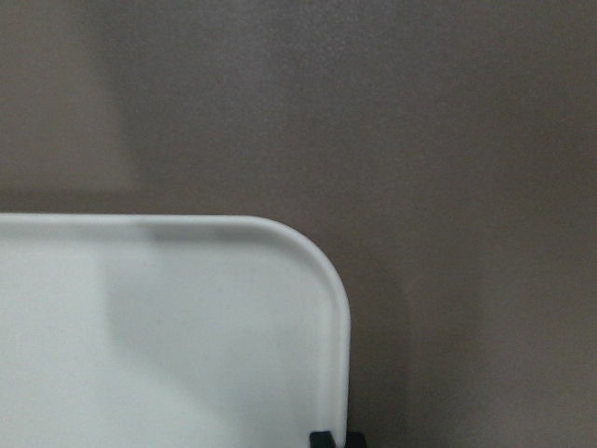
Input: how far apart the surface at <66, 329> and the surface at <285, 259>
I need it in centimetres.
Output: I'd say 8.0 cm.
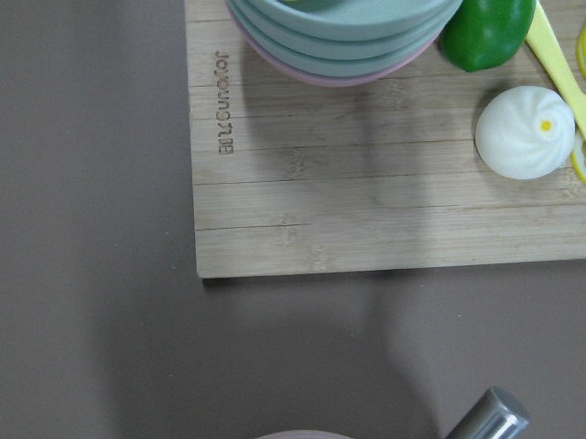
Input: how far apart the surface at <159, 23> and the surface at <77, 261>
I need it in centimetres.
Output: I'd say 18.0 cm.
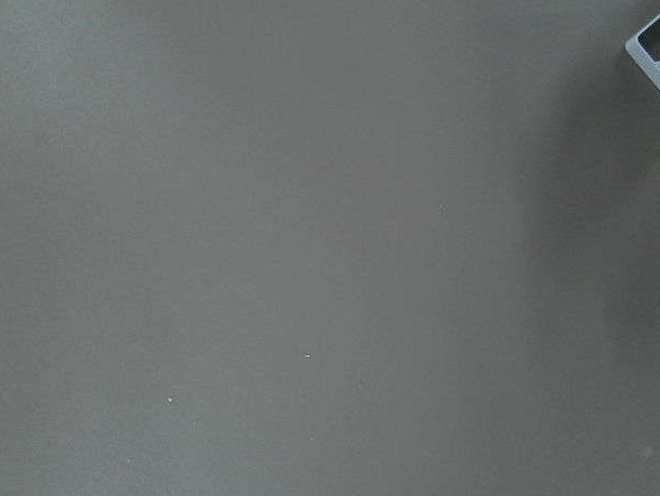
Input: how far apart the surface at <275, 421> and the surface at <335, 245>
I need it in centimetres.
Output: I'd say 14.0 cm.
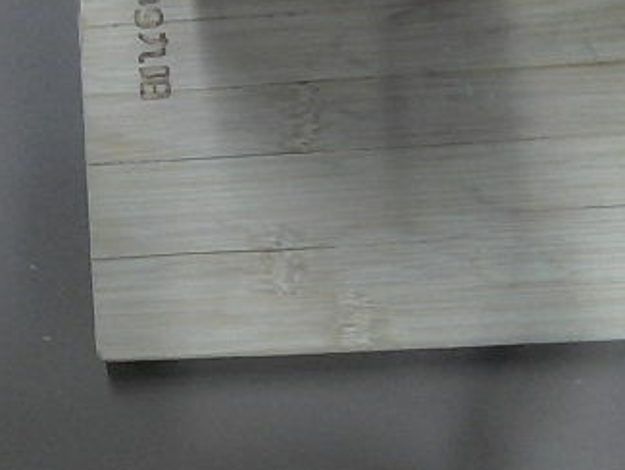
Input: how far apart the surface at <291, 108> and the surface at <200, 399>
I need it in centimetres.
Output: I'd say 10.1 cm.
